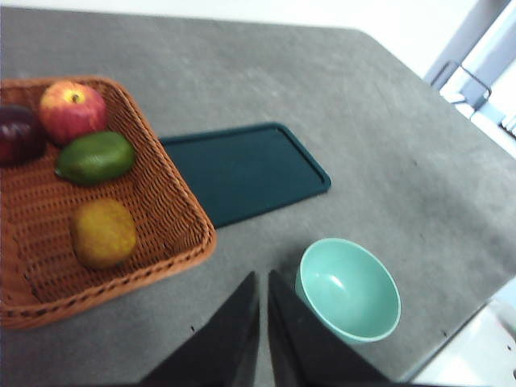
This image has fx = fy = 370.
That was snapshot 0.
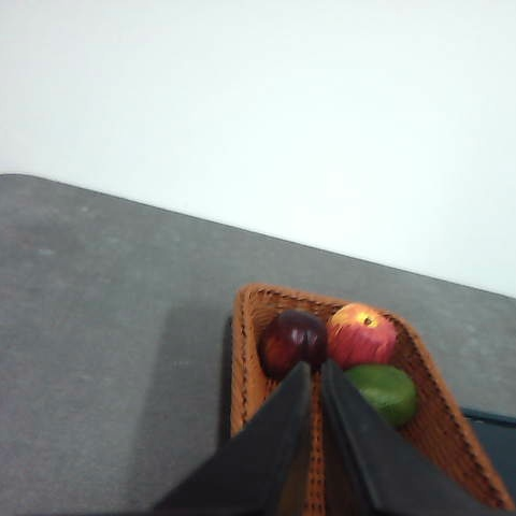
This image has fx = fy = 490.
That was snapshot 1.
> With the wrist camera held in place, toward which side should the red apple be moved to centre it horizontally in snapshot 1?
left
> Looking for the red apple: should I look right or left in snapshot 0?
left
